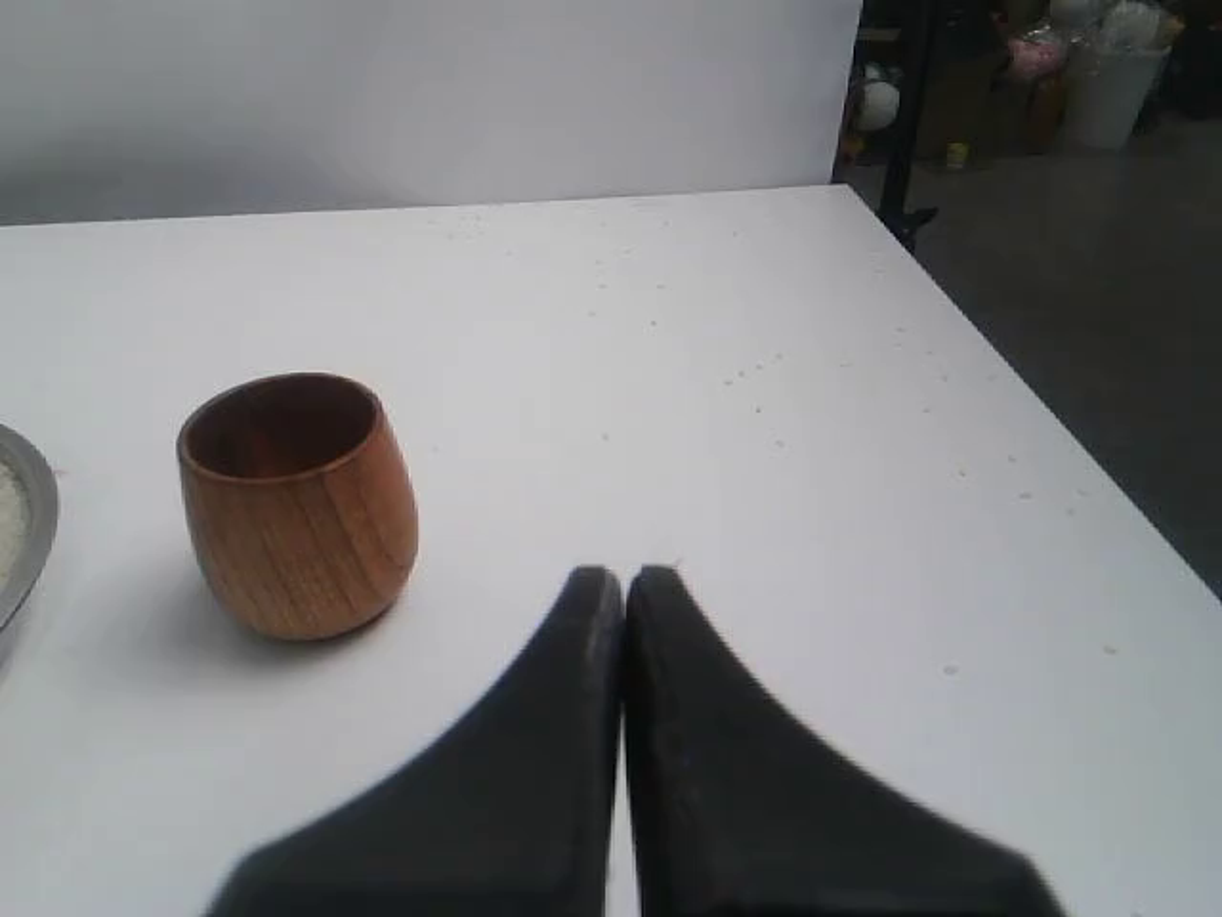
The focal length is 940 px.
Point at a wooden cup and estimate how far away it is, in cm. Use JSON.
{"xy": [298, 501], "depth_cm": 29.5}
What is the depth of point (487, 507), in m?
0.404
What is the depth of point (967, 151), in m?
2.680
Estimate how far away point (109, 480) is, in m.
0.419
